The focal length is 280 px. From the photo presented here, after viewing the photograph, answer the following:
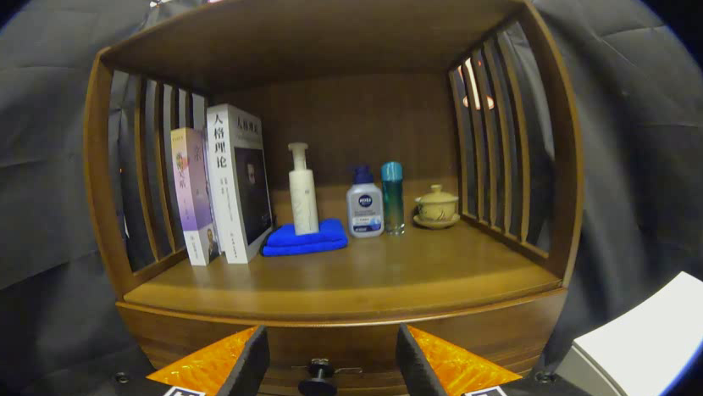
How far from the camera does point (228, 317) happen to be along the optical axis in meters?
0.238

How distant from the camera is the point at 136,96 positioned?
0.309 m

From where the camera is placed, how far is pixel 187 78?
1.329 ft

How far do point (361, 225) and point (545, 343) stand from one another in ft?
1.173

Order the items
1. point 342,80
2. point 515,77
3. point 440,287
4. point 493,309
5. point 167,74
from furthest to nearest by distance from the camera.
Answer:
point 342,80, point 167,74, point 515,77, point 440,287, point 493,309

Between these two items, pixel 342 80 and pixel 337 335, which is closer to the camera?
pixel 337 335

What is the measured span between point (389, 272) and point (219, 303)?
201mm

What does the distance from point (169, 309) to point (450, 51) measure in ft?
1.997

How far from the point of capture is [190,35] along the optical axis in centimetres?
25.5

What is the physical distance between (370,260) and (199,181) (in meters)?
0.291

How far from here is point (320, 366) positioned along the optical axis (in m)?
0.217

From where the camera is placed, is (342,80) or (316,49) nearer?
(316,49)

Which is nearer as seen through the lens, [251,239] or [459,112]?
[251,239]

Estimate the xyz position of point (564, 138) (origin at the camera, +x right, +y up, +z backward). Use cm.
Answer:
(21.7, 7.5, -21.5)

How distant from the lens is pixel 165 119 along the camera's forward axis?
0.386 meters

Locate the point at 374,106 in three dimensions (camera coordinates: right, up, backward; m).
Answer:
(0.051, 0.224, -0.560)

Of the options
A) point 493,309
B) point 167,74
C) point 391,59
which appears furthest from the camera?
point 391,59

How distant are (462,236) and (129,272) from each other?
1.684ft

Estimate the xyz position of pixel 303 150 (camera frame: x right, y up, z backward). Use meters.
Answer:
(-0.083, 0.096, -0.476)

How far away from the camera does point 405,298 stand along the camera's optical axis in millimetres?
251

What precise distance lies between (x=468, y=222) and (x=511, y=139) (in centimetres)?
22.4

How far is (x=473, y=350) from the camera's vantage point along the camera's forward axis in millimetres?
225

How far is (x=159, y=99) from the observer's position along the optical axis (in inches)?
14.16
